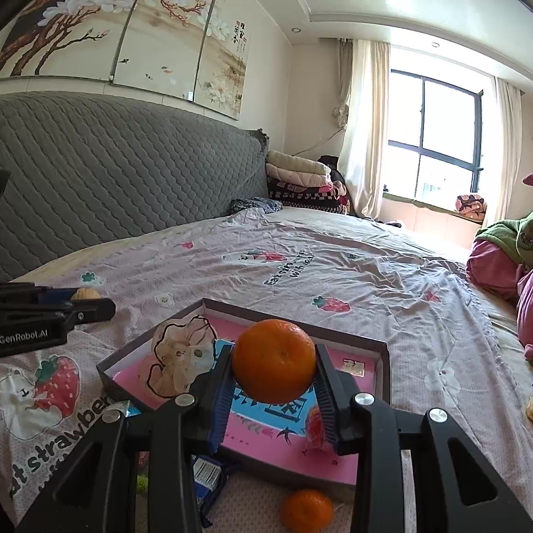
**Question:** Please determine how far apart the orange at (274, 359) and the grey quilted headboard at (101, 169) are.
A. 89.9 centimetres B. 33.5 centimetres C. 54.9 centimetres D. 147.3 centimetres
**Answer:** A.

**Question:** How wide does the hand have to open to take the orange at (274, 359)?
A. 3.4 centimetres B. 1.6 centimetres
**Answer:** A.

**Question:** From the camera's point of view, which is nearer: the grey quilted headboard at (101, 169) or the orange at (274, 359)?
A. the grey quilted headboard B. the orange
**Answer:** B.

